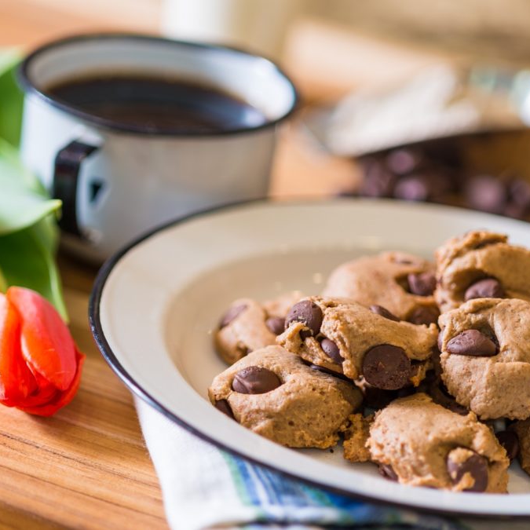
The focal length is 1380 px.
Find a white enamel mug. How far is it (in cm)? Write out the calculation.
Location: (137, 155)
Edge pixels: (23, 158), (293, 109)
Span in the image = sqrt((293 - 23)^2 + (158 - 109)^2) = 274 px
Physical span ≈ 8.8 cm
Distance = focal length * physical span / span in the image = 1380 * 8.8 / 274 = 44.3 cm
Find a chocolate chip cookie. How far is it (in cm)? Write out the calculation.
Location: (360, 342)
Edge pixels: (285, 322), (431, 360)
Span in the image = sqrt((431 - 285)^2 + (360 - 322)^2) = 151 px
Physical span ≈ 4.0 cm
Distance = focal length * physical span / span in the image = 1380 * 4.0 / 151 = 36.6 cm
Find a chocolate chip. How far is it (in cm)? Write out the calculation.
Location: (472, 345)
Edge pixels: (447, 342), (496, 346)
Span in the image = sqrt((496 - 447)^2 + (346 - 342)^2) = 49 px
Physical span ≈ 1.3 cm
Distance = focal length * physical span / span in the image = 1380 * 1.3 / 49 = 36.6 cm
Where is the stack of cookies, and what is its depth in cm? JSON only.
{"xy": [433, 371], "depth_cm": 37.5}
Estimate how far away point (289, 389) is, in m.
0.360
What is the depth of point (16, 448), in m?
0.360
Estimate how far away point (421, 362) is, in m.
0.368
